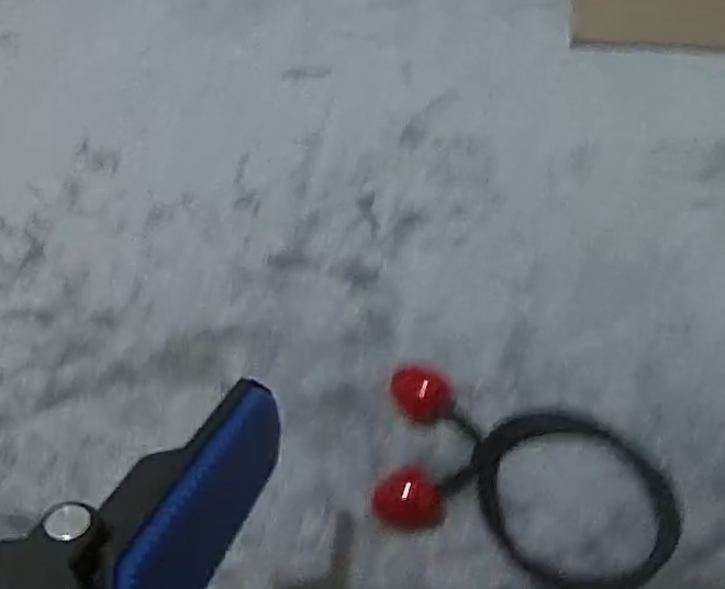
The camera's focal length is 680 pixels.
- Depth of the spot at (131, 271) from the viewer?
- It's 23.7 centimetres away.
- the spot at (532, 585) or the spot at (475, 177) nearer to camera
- It's the spot at (532, 585).
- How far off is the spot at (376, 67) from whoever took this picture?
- I'd estimate 30.1 centimetres.
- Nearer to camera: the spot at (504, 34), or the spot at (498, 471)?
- the spot at (498, 471)
